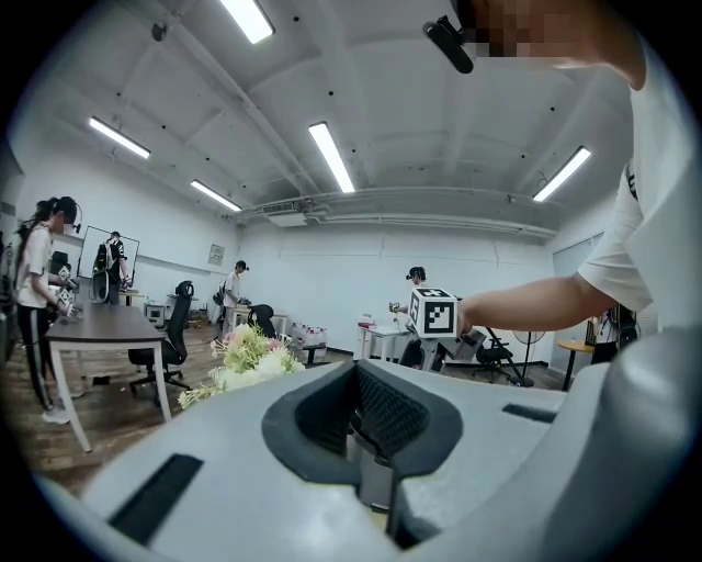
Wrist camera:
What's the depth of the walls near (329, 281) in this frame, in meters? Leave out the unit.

3.82

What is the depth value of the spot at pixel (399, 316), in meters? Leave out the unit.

3.26

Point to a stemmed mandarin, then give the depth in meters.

Stemmed mandarin not found.

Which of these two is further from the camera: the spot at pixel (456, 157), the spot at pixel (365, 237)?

spot at pixel (365, 237)

